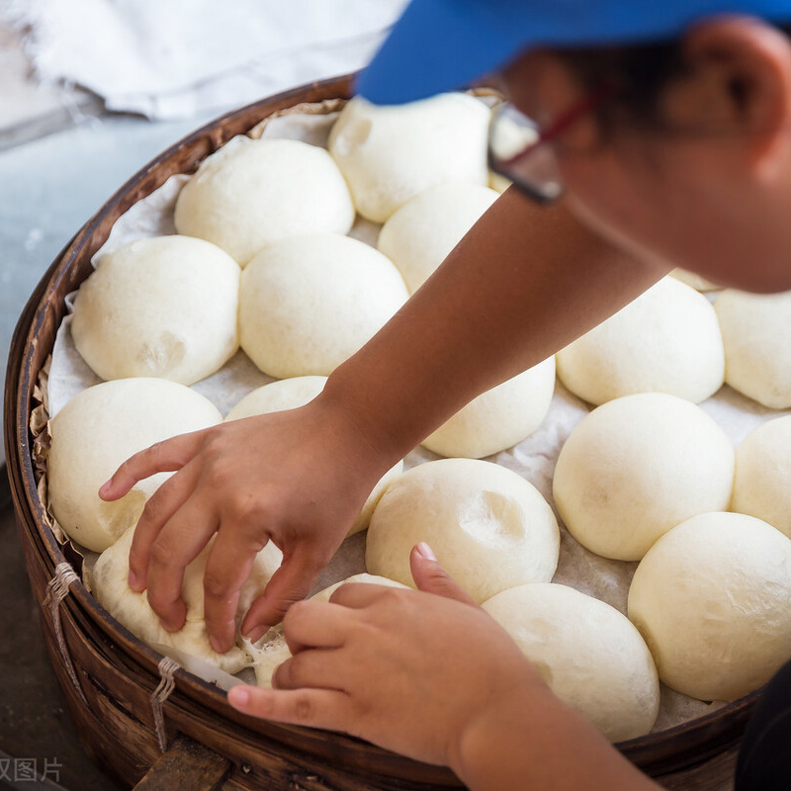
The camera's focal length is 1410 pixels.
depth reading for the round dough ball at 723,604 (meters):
0.895
